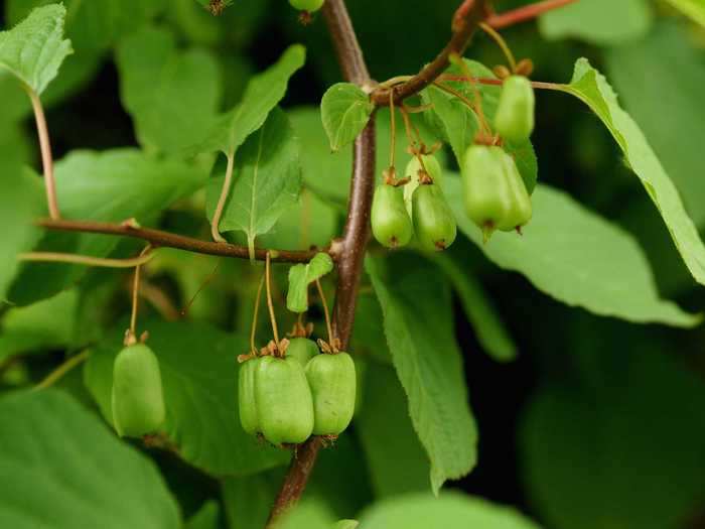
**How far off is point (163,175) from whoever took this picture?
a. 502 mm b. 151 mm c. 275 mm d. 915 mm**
a. 502 mm

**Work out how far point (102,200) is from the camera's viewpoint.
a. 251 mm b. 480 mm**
b. 480 mm

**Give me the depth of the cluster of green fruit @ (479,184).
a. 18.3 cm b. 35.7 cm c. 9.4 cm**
b. 35.7 cm

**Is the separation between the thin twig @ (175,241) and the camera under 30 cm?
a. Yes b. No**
b. No

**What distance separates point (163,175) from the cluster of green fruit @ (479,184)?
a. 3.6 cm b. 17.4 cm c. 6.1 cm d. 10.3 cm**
b. 17.4 cm

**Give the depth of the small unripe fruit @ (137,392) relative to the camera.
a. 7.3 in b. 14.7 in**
b. 14.7 in

